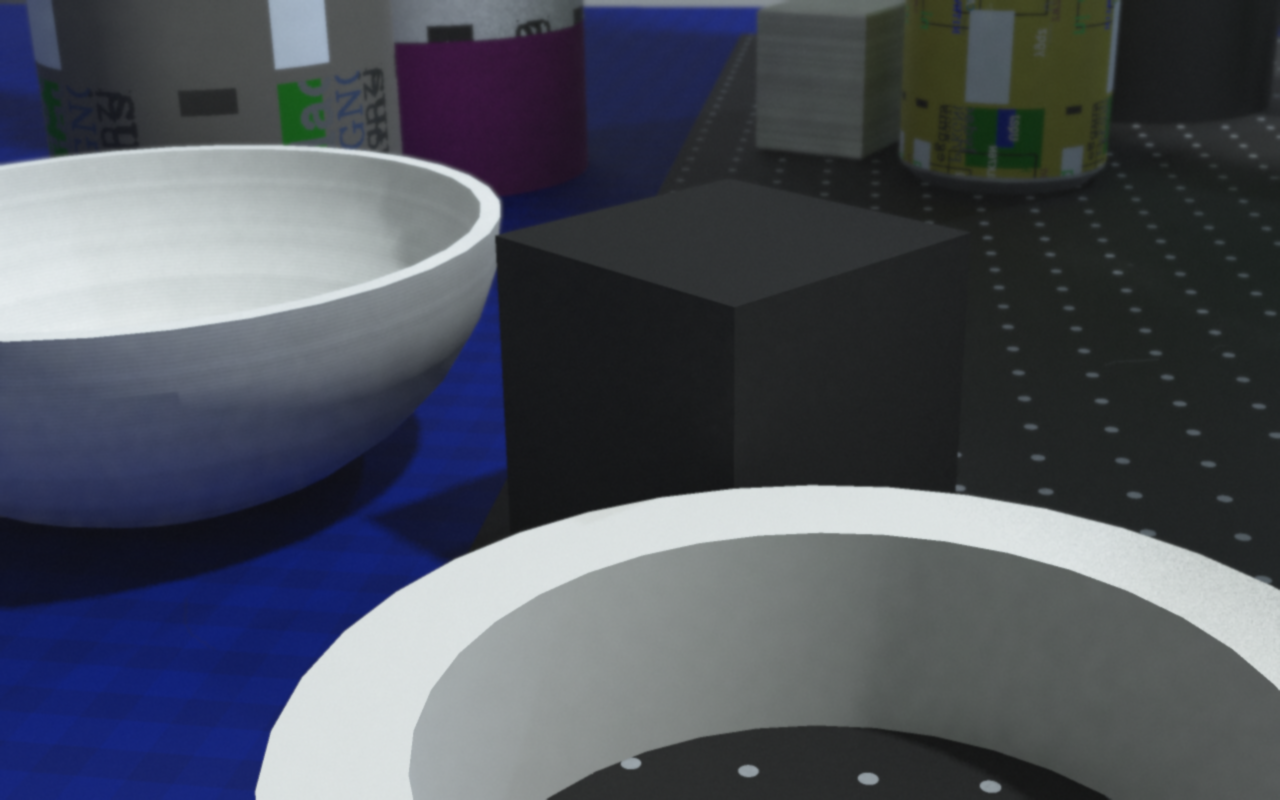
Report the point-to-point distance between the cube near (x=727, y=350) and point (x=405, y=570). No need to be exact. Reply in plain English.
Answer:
The actual distance between the cube near (x=727, y=350) and point (x=405, y=570) is close to 62 millimetres.
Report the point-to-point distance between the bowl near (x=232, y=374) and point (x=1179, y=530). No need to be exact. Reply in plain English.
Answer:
The actual distance between the bowl near (x=232, y=374) and point (x=1179, y=530) is close to 131 millimetres.
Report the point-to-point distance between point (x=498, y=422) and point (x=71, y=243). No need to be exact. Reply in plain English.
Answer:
The actual distance between point (x=498, y=422) and point (x=71, y=243) is close to 84 millimetres.
